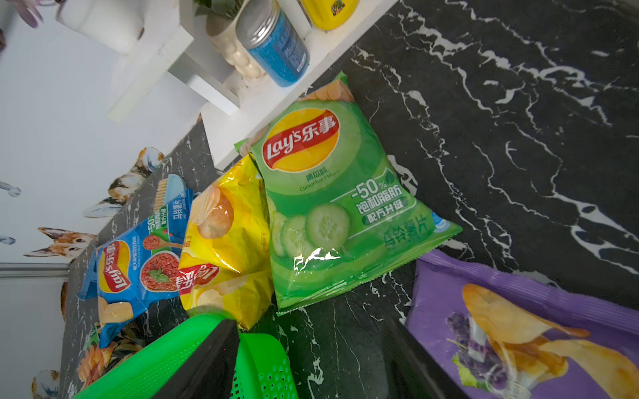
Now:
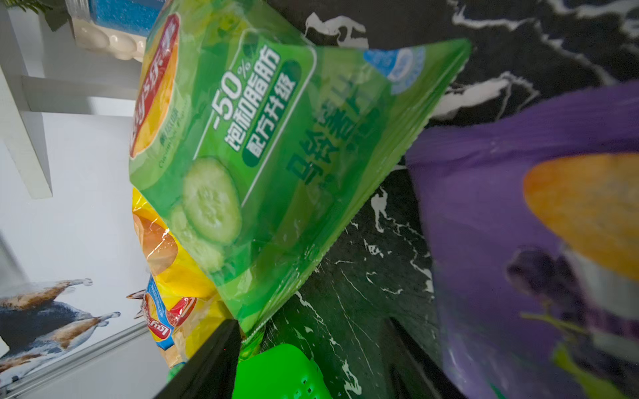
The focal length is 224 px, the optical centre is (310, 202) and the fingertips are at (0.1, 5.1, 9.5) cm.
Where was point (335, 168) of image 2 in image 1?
[398, 245]
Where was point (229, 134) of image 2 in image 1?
[360, 204]
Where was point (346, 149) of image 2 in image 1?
[407, 241]
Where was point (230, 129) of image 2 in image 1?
[362, 203]
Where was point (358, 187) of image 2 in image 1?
[399, 257]
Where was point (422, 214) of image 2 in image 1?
[416, 283]
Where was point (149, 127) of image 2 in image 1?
[295, 160]
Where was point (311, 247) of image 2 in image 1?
[364, 274]
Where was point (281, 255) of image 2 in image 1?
[346, 270]
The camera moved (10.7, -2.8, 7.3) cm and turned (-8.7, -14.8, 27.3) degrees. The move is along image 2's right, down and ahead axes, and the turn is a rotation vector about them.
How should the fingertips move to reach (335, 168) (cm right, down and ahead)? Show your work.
Match in image 1: (398, 245)
Lens distortion: small
Without the rotation = (398, 245) rotated by (8.7, 14.8, -27.3) degrees = (475, 149)
Shift in x = 475 - 335 = 140 px
Pixels from centre = 475 - 310 = 165 px
Depth = (focal length × move right - pixels from centre × move ahead) / shift = (224 × 10.7 - 165 × 7.3) / 140 = (2396.8 - 1204.5) / 140 = 1192.3 / 140 = 8.5 cm
Right of the camera = (x - centre x) × depth / focal length = (335 - 310) × 8.5 / 224 = 0.9 cm
Down from the camera = (y - centre y) × depth / focal length = (168 - 202) × 8.5 / 224 = -1.3 cm
From the fingertips = (right, down, depth) - fingertips = (0.9, -1.3, 8.5) - (0.1, 5.1, 9.5) = (0.8, -6.4, -1.0) cm
Between the fingers? no
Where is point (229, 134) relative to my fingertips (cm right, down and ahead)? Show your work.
Match in image 1: (360, 204)
Lens distortion: small
Without the rotation = (360, 204) rotated by (8.7, 14.8, -27.3) degrees = (411, 129)
Shift in x = 411 - 229 = 182 px
Pixels from centre = 411 - 310 = 101 px
Depth = (focal length × move right - pixels from centre × move ahead) / shift = (224 × 10.7 - 101 × 7.3) / 182 = (2396.8 - 737.3) / 182 = 1659.5 / 182 = 9.1 cm
Right of the camera ≈ -3.3 cm
Down from the camera ≈ -2.6 cm
From the fingertips = (right, down, depth) - fingertips = (-3.3, -2.6, 9.1) - (0.1, 5.1, 9.5) = (-3.4, -7.7, -0.4) cm
Between the fingers? no
